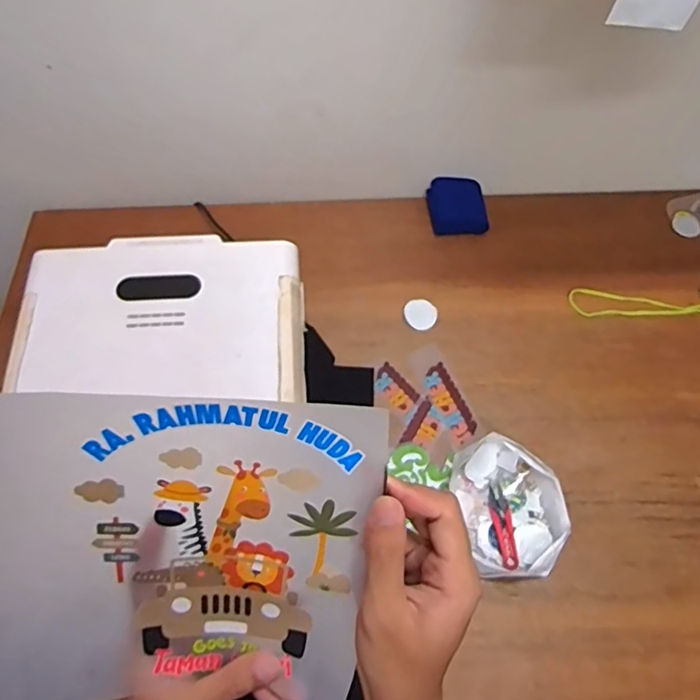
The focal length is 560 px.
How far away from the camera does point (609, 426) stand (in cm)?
93.3

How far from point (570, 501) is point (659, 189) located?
72.8 cm

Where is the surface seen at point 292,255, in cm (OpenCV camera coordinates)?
(-9.2, -15.0, 88.4)

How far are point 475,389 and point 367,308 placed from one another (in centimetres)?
24.4

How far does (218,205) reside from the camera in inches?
45.02

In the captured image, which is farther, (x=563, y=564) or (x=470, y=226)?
(x=470, y=226)

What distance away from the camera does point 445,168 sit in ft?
3.70

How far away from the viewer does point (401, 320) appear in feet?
3.39

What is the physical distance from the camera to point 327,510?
30.3 centimetres

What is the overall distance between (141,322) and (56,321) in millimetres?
120

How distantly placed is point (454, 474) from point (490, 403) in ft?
0.49

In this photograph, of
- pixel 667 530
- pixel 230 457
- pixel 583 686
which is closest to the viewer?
pixel 230 457

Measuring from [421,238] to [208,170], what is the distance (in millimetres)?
445

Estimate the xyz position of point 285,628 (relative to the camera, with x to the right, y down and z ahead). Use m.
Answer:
(-0.039, 0.165, 0.337)

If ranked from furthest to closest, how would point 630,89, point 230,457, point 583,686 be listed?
1. point 630,89
2. point 583,686
3. point 230,457

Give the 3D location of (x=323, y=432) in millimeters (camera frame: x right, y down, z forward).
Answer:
(-14, 41, 284)

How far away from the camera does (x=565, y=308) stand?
1.05 meters

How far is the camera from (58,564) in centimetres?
29.8

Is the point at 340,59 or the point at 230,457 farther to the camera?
the point at 340,59

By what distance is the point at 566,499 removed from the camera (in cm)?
86.6

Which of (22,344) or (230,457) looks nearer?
(230,457)

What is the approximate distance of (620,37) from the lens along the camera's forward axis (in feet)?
2.98

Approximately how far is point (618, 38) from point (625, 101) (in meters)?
0.12
